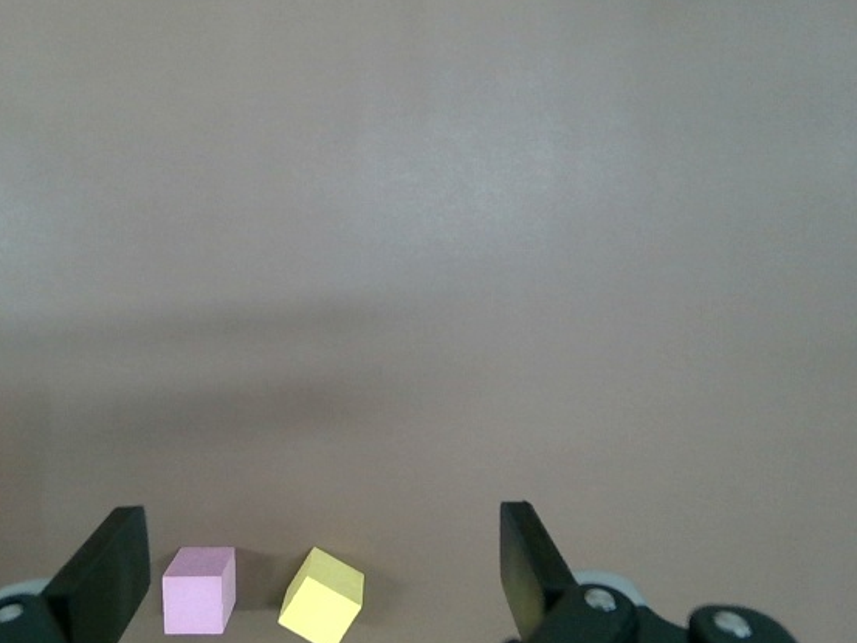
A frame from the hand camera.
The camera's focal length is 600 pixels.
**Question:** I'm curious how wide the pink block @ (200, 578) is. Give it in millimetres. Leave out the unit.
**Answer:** 71

